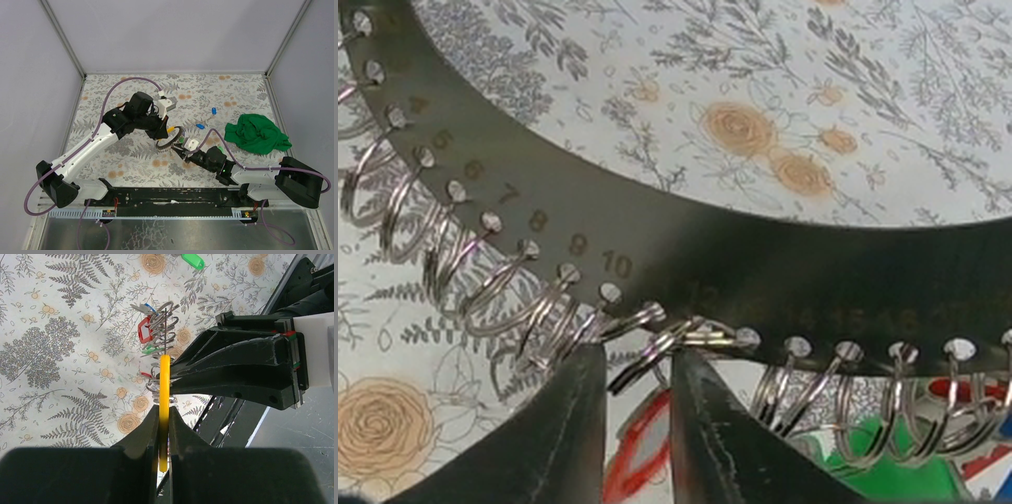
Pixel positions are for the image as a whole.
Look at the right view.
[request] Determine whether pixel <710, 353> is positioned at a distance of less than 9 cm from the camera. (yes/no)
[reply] no
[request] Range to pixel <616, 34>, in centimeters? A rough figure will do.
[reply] 45 cm
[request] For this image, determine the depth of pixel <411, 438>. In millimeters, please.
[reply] 280 mm
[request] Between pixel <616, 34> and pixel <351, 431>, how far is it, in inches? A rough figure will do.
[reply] 10 in
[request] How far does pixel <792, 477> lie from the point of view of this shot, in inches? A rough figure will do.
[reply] 3 in
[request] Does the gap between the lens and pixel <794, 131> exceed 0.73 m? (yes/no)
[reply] no
